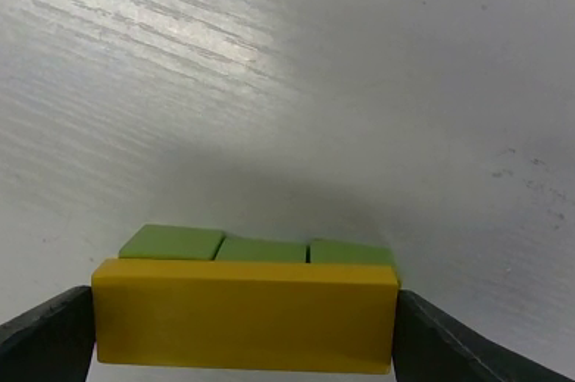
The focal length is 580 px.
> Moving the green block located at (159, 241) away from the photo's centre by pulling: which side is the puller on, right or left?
left
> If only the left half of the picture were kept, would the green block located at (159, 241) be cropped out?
no
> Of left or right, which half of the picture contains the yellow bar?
left
